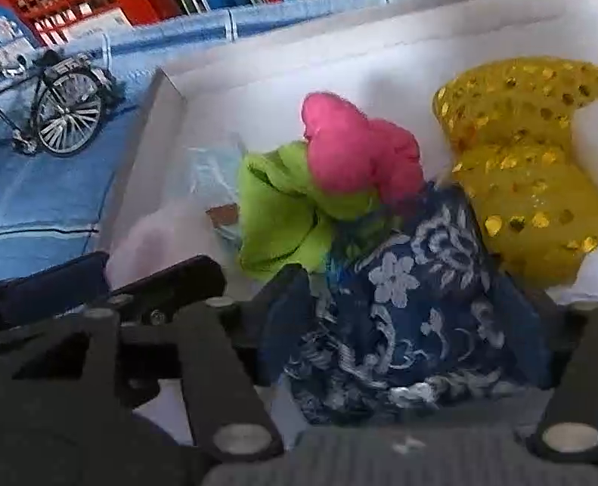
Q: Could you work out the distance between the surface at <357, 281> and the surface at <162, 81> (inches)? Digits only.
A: 8.0
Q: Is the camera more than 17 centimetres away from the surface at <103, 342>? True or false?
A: false
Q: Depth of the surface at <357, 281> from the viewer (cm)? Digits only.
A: 19.7
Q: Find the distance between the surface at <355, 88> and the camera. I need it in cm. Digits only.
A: 29.4
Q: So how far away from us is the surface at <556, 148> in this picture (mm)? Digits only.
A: 199
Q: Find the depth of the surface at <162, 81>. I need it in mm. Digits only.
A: 332
